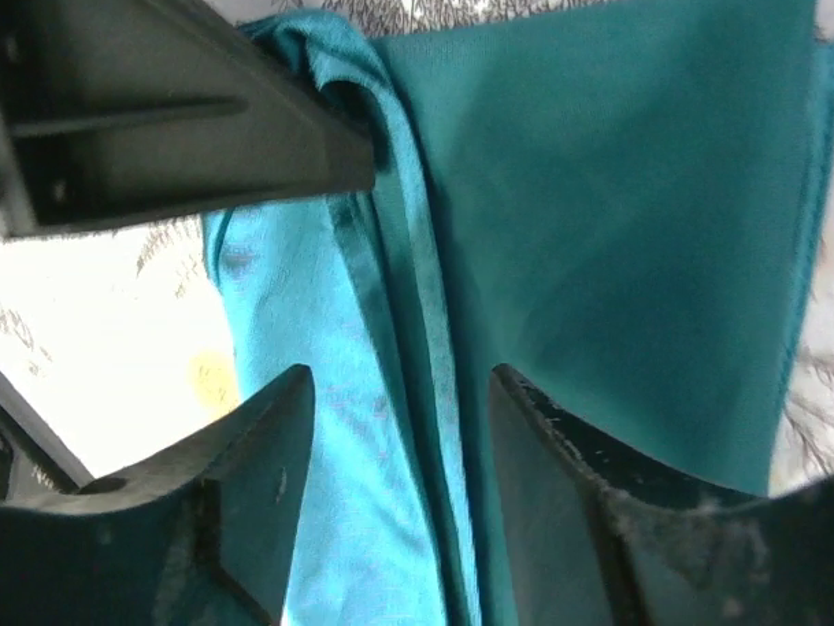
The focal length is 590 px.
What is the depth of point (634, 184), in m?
0.126
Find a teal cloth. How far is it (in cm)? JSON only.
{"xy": [577, 241], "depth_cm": 13.5}
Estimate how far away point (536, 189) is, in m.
0.137
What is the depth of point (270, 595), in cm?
10.3
